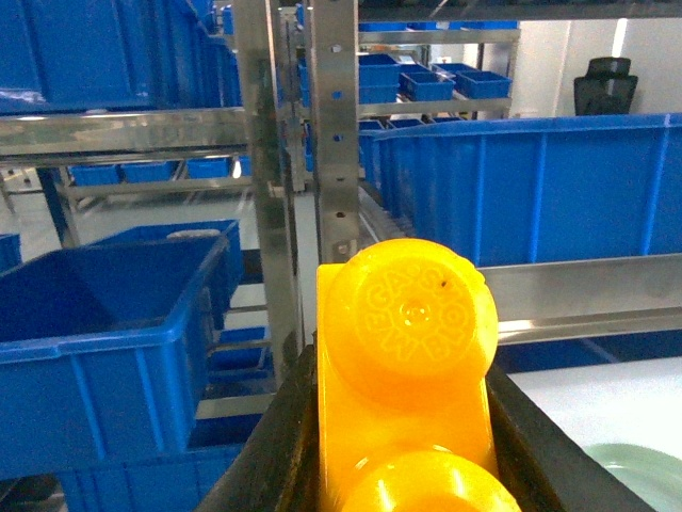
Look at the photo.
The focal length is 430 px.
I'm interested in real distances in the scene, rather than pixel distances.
[INFO] distance the point at (82, 125) to the point at (413, 189): 38.6 centimetres.
[INFO] depth to the point at (473, 224): 47.1 centimetres.
[INFO] 3D dist the point at (547, 486) to the point at (473, 224): 42.7 centimetres.
[INFO] camera-to-point at (607, 285) distance: 51.8 centimetres.
[INFO] 3D dist the point at (314, 84) to the point at (607, 285): 42.0 centimetres.
[INFO] the point at (314, 84) vs the point at (413, 189) nearer camera: The point at (314, 84).
